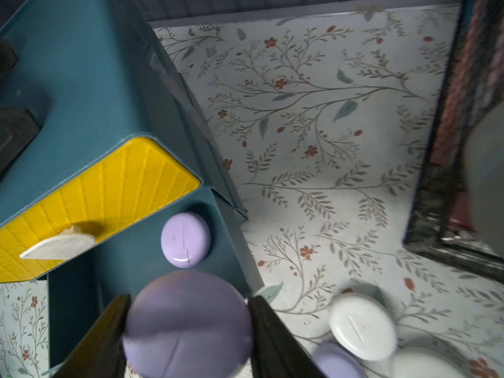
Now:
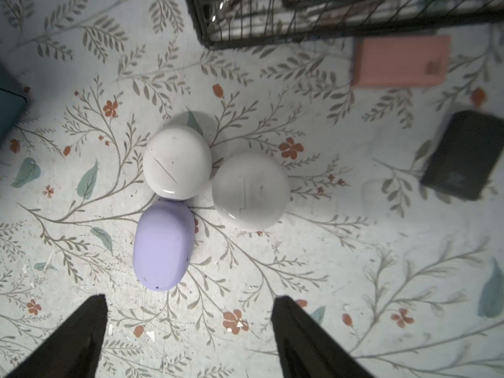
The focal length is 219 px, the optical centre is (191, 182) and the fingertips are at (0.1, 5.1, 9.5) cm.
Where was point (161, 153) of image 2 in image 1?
[354, 315]
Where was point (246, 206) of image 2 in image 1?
out of view
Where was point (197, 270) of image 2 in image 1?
out of view
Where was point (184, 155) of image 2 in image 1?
[377, 328]
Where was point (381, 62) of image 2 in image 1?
out of view
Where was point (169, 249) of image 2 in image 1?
out of view
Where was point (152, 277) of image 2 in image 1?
out of view
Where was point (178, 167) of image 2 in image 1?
[369, 334]
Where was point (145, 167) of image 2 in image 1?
[334, 316]
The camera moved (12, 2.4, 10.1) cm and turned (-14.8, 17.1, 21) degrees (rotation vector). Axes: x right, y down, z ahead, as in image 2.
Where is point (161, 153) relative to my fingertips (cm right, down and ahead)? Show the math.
In image 1: (354, 315)
Lens distortion: small
Without the rotation = (354, 315) rotated by (14.8, -17.1, -21) degrees = (280, 193)
Parallax in x = 280 - 161 = 119 px
Pixels from centre = 280 - 191 = 89 px
Depth = (focal length * move right - pixels from centre * move ahead) / parallax = (219 * 12 - 89 * 10.1) / 119 = (2628 - 898.9) / 119 = 1729.1 / 119 = 14.5 cm
Right of the camera = (x - centre x) * depth / focal length = (161 - 191) * 14.5 / 219 = -2.0 cm
Down from the camera = (y - centre y) * depth / focal length = (153 - 182) * 14.5 / 219 = -1.9 cm
From the fingertips = (right, down, depth) - fingertips = (-2.0, -1.9, 14.5) - (0.1, 5.1, 9.5) = (-2.1, -7.0, 5.0) cm
Is that point where the fingertips would close? no
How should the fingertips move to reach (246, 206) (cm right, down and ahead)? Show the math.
In image 1: out of view, so can't triangulate
Depth by eye ~ 13.8 cm
Right of the camera = (x - centre x) * depth / focal length = (246 - 191) * 13.8 / 219 = 3.5 cm
Down from the camera = (y - centre y) * depth / focal length = (206 - 182) * 13.8 / 219 = 1.5 cm
From the fingertips = (right, down, depth) - fingertips = (3.5, 1.5, 13.8) - (0.1, 5.1, 9.5) = (3.4, -3.6, 4.3) cm
Is that point where the fingertips would close? no
